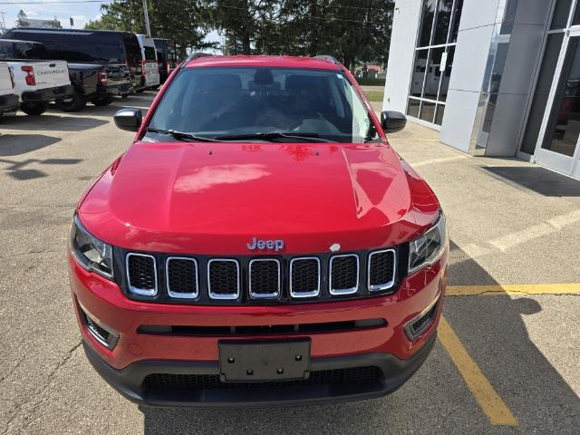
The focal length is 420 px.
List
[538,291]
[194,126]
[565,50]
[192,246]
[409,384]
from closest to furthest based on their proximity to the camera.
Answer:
[192,246]
[409,384]
[194,126]
[538,291]
[565,50]

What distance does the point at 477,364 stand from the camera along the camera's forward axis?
2.58m

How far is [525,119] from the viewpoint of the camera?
8289 millimetres

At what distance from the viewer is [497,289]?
346 cm

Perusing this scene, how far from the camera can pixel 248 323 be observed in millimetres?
1639

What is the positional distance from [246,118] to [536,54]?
7449mm

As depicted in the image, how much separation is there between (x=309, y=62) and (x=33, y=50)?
13409 mm

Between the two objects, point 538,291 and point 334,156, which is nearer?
point 334,156

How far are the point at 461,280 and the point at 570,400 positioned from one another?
4.45ft

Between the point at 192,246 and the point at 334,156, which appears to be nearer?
the point at 192,246

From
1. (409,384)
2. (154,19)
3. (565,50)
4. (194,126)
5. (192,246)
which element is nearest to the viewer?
(192,246)

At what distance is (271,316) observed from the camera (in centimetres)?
164

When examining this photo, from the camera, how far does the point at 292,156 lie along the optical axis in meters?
2.38

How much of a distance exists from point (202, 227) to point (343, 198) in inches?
25.9

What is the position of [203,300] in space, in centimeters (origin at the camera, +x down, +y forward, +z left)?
(33, 165, 34)

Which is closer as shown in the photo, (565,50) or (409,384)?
(409,384)

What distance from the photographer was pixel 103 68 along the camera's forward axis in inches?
537

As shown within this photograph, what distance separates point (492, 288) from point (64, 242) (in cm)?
397

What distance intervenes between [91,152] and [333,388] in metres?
7.96

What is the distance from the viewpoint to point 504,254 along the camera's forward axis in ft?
13.5

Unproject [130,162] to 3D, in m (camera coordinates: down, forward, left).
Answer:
(-0.31, 2.32, 0.89)

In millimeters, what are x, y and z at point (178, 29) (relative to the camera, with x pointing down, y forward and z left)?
(-20111, 44406, 11970)

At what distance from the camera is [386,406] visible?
7.34 feet
